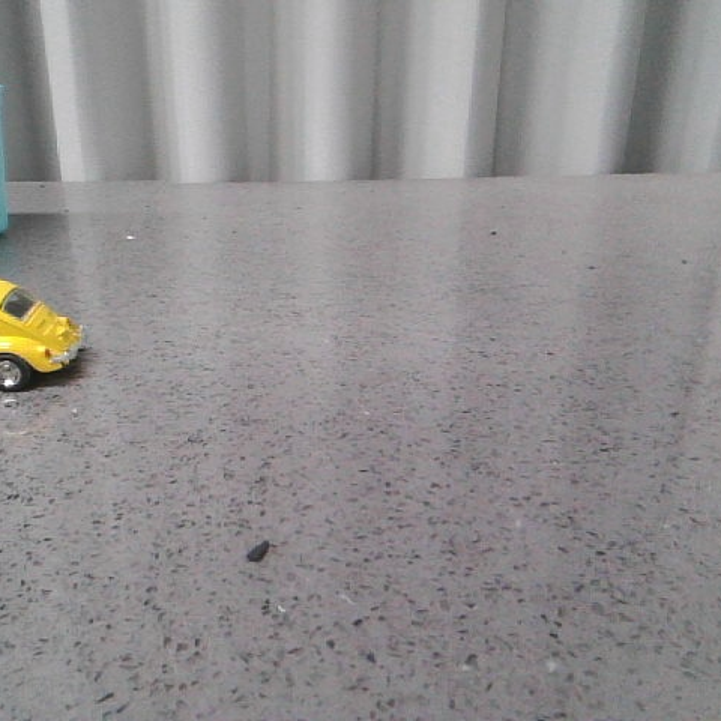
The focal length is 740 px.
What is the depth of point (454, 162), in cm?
71.2
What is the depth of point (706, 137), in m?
0.703
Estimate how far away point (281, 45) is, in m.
0.754
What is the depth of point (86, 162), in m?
0.724
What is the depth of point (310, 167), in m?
0.722
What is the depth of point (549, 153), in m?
0.744
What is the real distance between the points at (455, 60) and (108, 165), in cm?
34.8
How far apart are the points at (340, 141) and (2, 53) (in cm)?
34.5
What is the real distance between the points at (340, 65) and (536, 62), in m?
0.208
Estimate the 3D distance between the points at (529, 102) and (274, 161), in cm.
26.9
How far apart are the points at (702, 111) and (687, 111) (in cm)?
1.7
